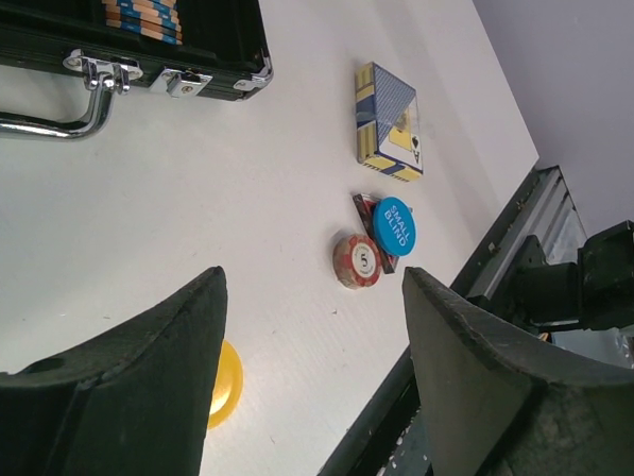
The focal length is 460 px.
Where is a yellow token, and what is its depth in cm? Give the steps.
Location: (228, 380)
Opposite edges: (221, 422), (235, 350)
Size in the image = √((235 - 221)² + (422 - 350)²) = 73 px
Physical size ≈ 3.8 cm
Distance from the camera = focal length × physical size / size in the image = 460 × 3.8 / 73 = 23.9 cm
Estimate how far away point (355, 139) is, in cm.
39.2
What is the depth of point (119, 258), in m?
0.233
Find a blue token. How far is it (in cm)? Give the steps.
Location: (394, 221)
Opposite edges: (389, 197), (399, 256)
Size in the image = √((399 - 389)² + (256 - 197)²) = 60 px
Physical size ≈ 5.0 cm
Distance from the camera = focal length × physical size / size in the image = 460 × 5.0 / 60 = 38.3 cm
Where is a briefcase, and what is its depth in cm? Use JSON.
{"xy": [56, 19], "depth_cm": 19.5}
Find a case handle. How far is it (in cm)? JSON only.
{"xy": [106, 74], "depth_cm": 21.4}
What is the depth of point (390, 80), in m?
0.415
